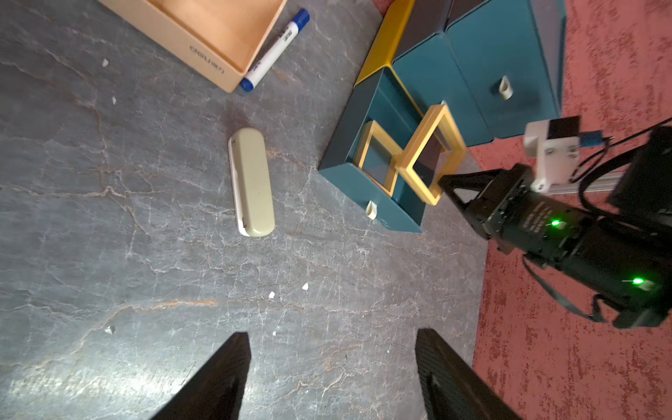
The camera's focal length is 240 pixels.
Input: left/right + up/down from the gripper axis to the white marker at 277,51
I need it in millimeters. Roughly is fine. Answer in a sentence.
Output: Translate 68mm left and 118mm up.
Input: If the end effector travels 100mm straight along where it's pointed, does it stop short of the oblong grey-green block at 252,182? (yes/no)
Output: yes
Input: Which way should you move, and how far in each direction, so you point directly at the oblong grey-green block at 252,182? I need it in millimeters. Roughly is fine. Tell me briefly.
Output: 81mm left and 2mm up, then it's aligned.
